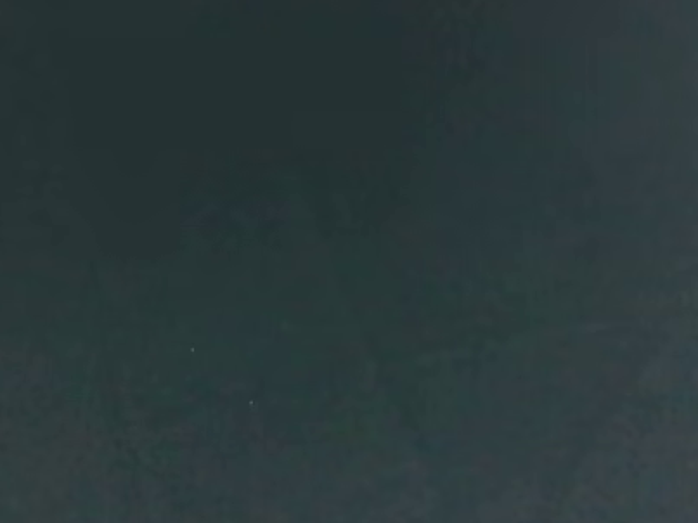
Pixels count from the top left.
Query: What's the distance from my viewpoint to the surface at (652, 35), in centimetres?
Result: 54.7 cm
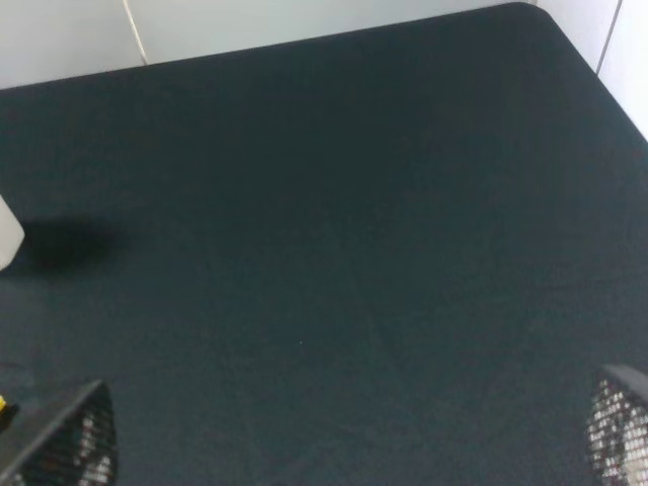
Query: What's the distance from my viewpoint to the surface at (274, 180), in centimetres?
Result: 52.3 cm
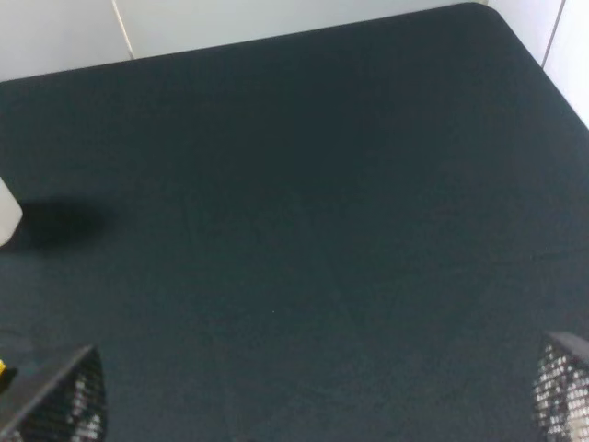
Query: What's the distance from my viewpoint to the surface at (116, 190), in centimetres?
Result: 51.3 cm
